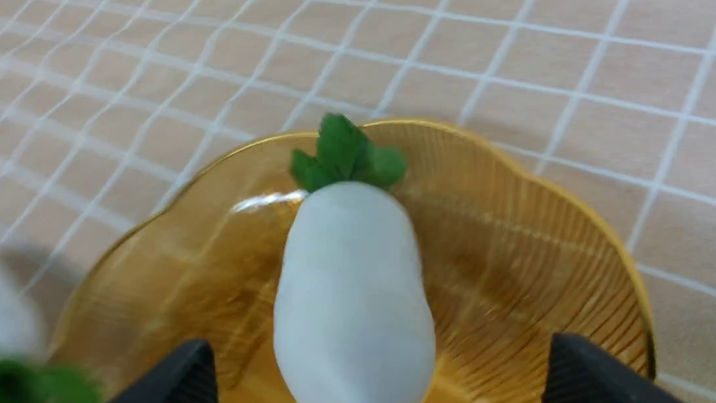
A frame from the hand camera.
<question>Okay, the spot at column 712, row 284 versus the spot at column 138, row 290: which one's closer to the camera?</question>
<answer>It looks like the spot at column 712, row 284 is nearer.</answer>
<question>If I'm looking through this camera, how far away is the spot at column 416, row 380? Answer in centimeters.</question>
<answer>Around 19.5 centimetres.</answer>
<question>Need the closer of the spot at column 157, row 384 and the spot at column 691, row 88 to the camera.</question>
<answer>the spot at column 157, row 384</answer>
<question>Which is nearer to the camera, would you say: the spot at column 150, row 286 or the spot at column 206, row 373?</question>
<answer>The spot at column 206, row 373.</answer>
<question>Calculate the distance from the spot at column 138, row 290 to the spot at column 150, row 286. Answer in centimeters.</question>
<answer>I get 0.6 centimetres.</answer>
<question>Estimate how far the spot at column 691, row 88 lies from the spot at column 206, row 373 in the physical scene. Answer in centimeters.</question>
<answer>They're about 27.3 centimetres apart.</answer>
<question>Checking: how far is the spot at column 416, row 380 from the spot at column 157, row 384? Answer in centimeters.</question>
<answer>It's about 11.7 centimetres.</answer>
